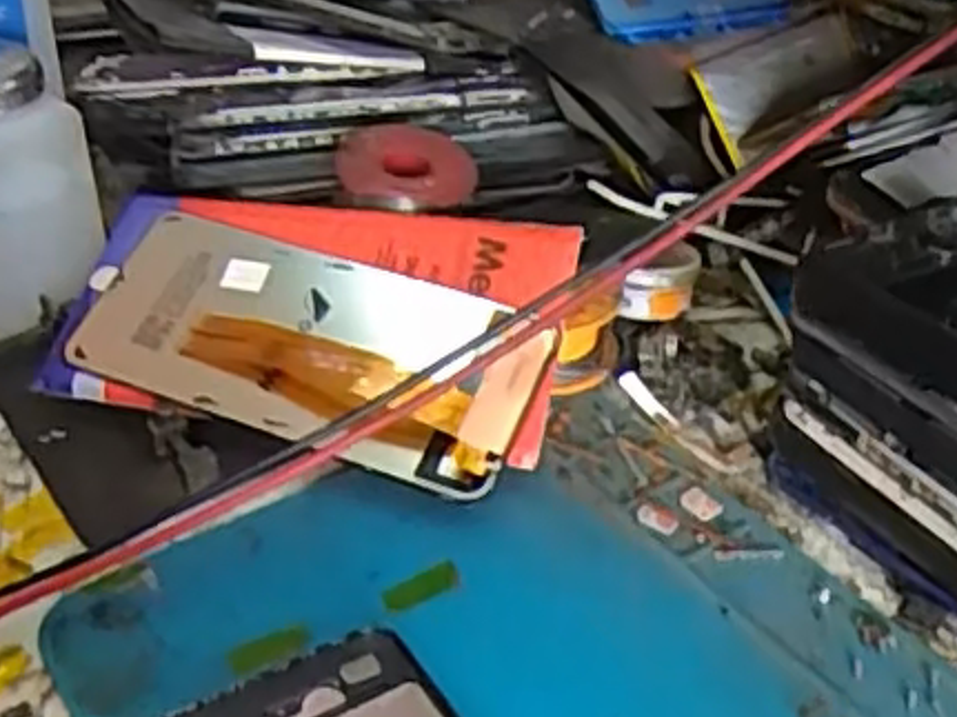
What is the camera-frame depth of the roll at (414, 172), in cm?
47.2
